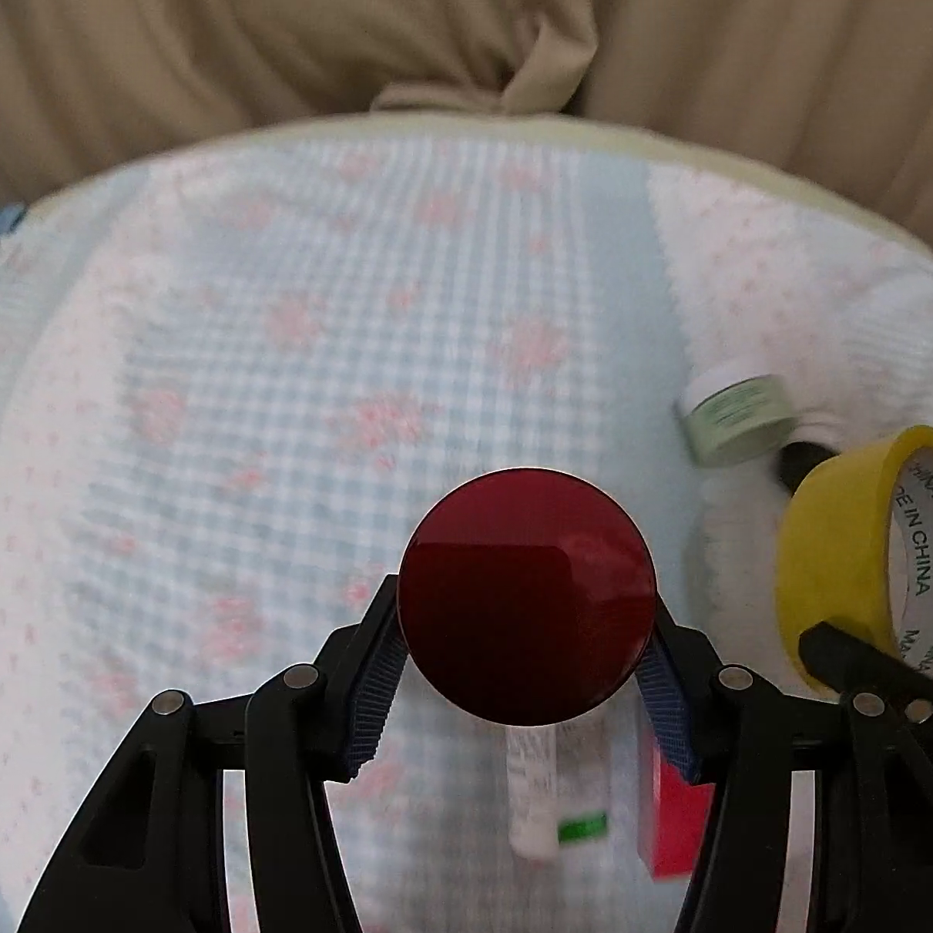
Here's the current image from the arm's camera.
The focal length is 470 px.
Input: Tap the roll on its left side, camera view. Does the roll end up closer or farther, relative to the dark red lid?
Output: farther
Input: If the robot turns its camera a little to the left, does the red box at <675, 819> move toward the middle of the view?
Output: no
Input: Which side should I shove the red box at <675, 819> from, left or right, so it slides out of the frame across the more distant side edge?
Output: right
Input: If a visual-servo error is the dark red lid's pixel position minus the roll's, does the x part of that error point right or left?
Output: left
